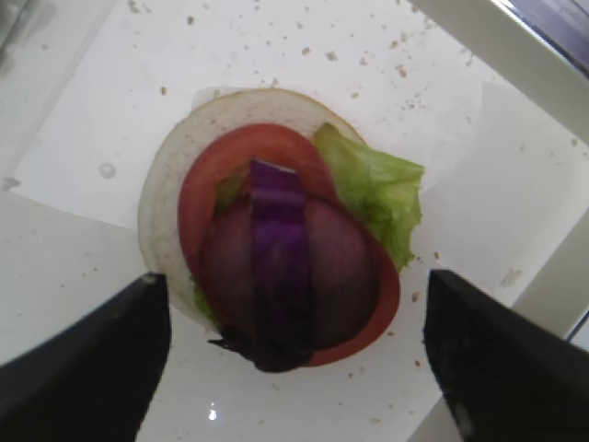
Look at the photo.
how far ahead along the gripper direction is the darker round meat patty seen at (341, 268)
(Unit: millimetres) Something like 19mm.
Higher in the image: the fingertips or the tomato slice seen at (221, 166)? In the image, the tomato slice seen at (221, 166) appears higher than the fingertips.
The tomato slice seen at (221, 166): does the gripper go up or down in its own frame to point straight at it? The gripper should go up.
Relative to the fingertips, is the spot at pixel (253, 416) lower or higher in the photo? In the photo, the spot at pixel (253, 416) appears lower than the fingertips.
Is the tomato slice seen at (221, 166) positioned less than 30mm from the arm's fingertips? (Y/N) N.
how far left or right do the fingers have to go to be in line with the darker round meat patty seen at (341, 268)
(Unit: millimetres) Something like 13mm right.
